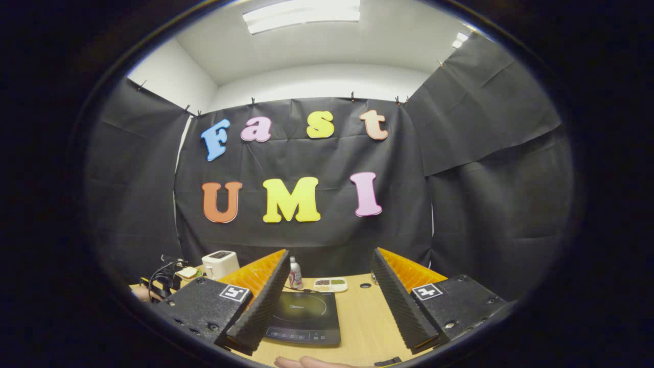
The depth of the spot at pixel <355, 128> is 115 cm.
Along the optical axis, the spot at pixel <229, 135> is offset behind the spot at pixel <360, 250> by 14 cm.
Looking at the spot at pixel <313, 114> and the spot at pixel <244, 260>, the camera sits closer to the spot at pixel <244, 260>.
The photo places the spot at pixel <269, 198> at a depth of 101 cm.
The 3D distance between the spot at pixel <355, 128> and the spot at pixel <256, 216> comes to 99 cm.
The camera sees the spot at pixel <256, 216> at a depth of 96 cm.
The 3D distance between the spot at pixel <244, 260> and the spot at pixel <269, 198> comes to 51 cm.
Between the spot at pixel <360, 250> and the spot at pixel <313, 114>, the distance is 118 cm.
